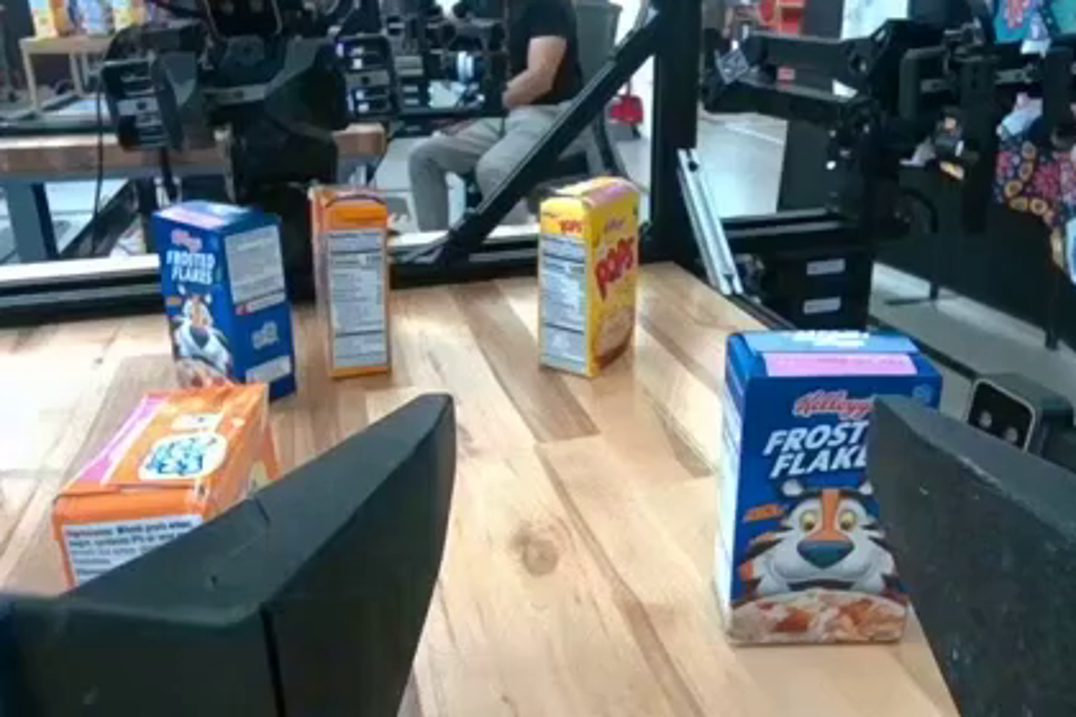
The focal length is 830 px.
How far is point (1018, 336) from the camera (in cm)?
257.8
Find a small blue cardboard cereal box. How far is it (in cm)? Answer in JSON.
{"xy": [810, 590], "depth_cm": 33.1}
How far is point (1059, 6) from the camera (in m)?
2.317
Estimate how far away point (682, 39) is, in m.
0.768
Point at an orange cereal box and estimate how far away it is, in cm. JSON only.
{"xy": [349, 208], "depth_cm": 54.1}
